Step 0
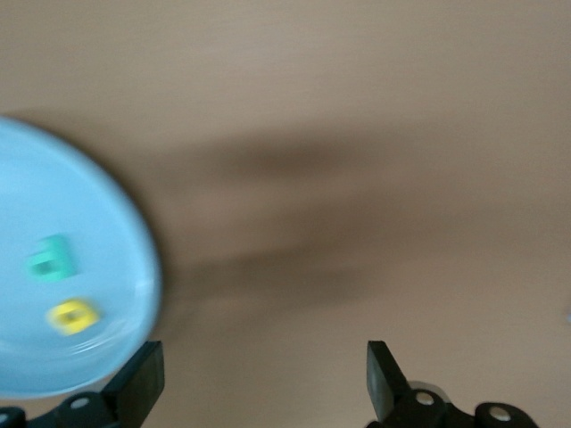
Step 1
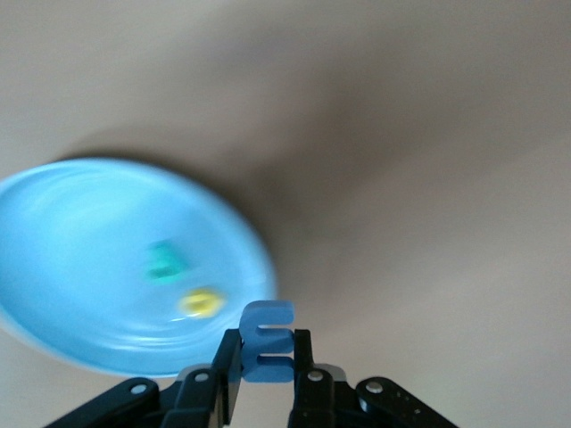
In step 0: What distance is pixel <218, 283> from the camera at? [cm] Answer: Close to 25.5 centimetres.
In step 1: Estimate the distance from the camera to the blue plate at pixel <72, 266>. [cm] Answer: The camera is 25.5 centimetres from the blue plate at pixel <72, 266>.
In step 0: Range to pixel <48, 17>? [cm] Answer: Pixel <48, 17> sits about 19.7 centimetres away.
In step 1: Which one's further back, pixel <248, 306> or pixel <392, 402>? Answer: Pixel <248, 306> is farther.
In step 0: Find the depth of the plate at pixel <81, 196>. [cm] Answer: Around 22.4 centimetres.
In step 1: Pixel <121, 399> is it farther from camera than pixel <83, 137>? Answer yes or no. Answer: no
